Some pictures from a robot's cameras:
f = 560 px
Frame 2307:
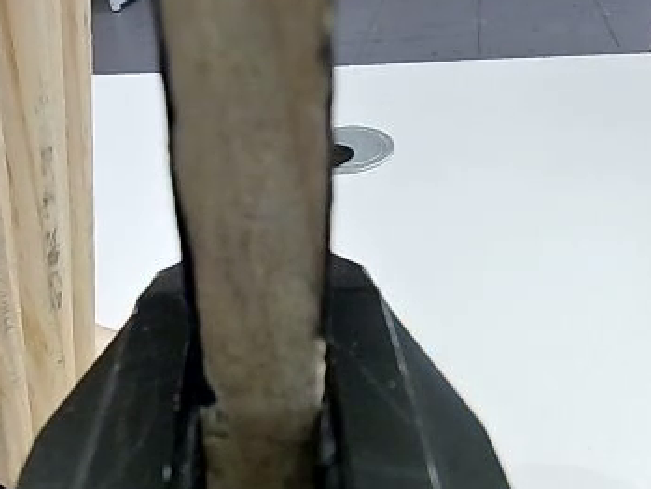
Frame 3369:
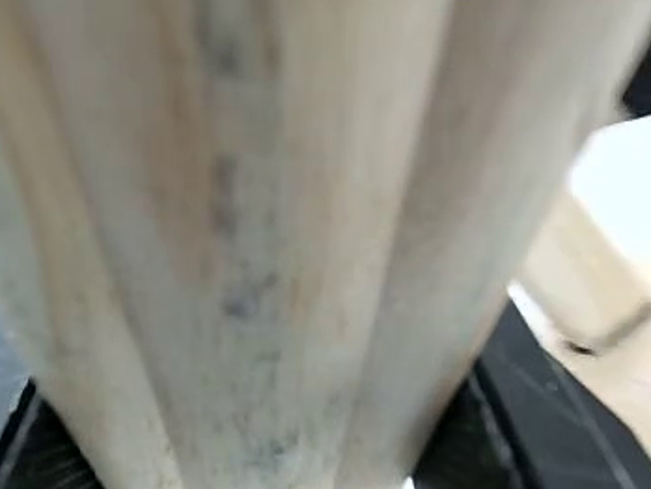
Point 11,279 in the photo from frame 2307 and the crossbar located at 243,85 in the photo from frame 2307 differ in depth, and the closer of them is the crossbar located at 243,85 in the photo from frame 2307.
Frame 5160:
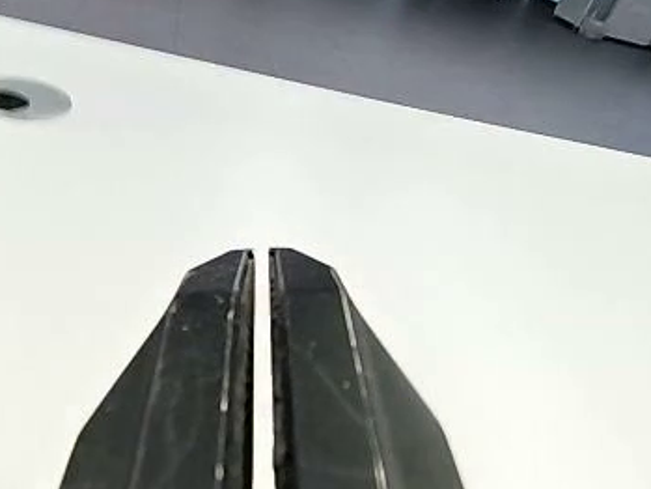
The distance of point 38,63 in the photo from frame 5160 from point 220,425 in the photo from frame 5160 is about 0.374 m.
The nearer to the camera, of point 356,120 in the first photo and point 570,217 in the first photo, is point 570,217 in the first photo.
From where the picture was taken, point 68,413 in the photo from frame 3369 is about 0.059 m away.
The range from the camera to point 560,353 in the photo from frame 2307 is 0.221 m.
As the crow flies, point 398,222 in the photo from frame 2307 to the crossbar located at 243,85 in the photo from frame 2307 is 0.243 m.
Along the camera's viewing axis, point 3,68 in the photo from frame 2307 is 0.098 m out.
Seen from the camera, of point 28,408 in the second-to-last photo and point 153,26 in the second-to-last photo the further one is point 28,408 in the second-to-last photo.
